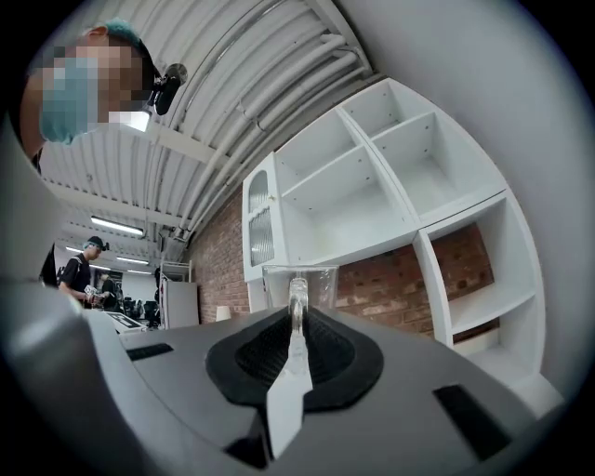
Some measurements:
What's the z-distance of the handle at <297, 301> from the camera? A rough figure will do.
~11 cm

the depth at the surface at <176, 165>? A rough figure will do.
~152 cm

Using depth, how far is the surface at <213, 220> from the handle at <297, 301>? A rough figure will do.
~255 cm

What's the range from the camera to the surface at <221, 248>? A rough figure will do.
~171 cm

